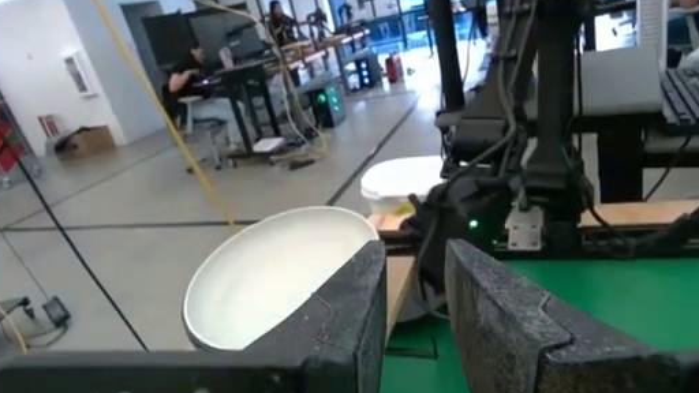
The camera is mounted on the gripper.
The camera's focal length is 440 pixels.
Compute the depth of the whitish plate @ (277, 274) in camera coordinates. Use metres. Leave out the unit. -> 0.458
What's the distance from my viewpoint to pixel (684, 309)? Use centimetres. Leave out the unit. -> 50.9
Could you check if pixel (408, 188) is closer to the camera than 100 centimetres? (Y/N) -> N.
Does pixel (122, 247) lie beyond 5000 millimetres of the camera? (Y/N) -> N.
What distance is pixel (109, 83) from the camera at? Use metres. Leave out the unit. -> 6.082
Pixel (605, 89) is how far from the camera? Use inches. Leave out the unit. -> 35.0
